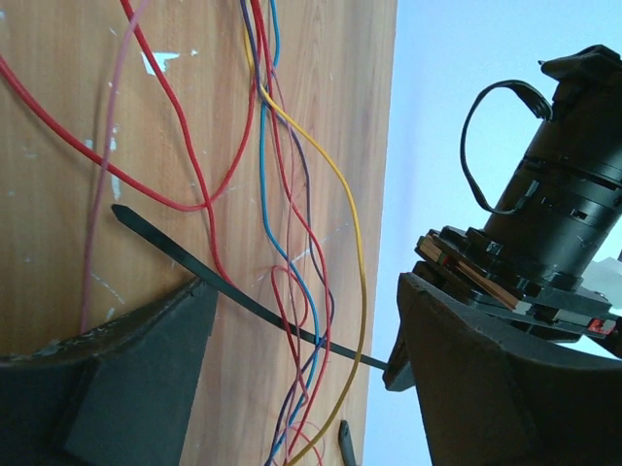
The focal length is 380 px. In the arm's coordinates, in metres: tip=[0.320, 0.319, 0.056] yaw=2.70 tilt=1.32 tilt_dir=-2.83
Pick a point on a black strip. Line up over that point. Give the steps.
Black strip: pixel (126, 216)
Where the gripper would land: (219, 272)
Offset right in the image ≈ -0.048 m
Offset up in the image ≈ 0.029 m
Image right, in the arm's axes = (cos(yaw), sin(yaw)) = (cos(2.70), sin(2.70)) = (-0.904, 0.427)
Image up, in the arm's axes = (-sin(yaw), cos(yaw)) = (-0.427, -0.904)
Move = offset right × image right + offset up × image up = -0.048 × (-0.904, 0.427) + 0.029 × (-0.427, -0.904) = (0.031, -0.047) m
Goal = tip + move = (0.320, 0.319) + (0.031, -0.047) = (0.351, 0.272) m
Distance to move = √(0.031² + (-0.047)²) = 0.056 m
Lined up already (within 0.02 m)? 0.056 ≥ 0.02, so no
